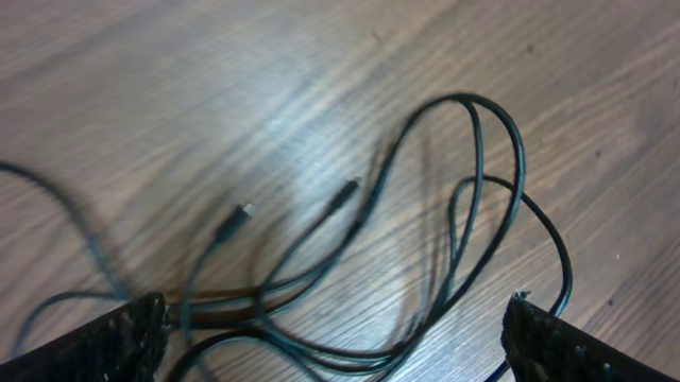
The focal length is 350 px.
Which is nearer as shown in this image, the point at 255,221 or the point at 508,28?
the point at 255,221

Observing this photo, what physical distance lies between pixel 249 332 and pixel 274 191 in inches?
3.90

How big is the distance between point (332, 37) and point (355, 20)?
2.2 centimetres

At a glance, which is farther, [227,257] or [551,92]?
[551,92]

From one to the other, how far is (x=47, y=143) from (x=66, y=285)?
0.090 m

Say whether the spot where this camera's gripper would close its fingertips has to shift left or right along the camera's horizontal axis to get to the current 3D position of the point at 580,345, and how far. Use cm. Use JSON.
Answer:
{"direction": "right", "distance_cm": 4.9}

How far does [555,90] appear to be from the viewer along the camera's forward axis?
0.282 metres

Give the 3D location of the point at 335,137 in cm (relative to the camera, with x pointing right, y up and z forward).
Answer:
(-0.4, 3.9, 24.8)

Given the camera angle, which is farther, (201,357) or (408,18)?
(408,18)

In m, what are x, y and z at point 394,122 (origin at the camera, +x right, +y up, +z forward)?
(0.040, 0.051, 0.257)

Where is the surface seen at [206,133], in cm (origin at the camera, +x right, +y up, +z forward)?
(-9.0, 3.9, 23.2)

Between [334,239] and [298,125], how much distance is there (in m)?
0.085

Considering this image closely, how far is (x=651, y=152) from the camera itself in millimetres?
301

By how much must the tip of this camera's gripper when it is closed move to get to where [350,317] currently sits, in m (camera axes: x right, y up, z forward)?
(0.008, -0.058, 0.156)

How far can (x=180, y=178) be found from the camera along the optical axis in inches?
9.01

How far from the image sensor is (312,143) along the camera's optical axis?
0.245 meters

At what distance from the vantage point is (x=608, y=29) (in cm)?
29.2

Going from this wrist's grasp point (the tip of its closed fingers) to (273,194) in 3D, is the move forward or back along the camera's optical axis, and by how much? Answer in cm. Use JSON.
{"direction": "forward", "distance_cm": 14.5}

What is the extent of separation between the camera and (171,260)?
0.228 meters

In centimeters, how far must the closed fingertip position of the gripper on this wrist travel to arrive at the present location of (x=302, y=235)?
15.1

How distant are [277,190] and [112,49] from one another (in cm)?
14.0

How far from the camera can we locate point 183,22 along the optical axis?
0.229 metres

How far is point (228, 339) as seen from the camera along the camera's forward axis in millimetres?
234

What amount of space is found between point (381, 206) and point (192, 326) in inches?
6.07

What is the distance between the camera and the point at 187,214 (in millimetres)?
230
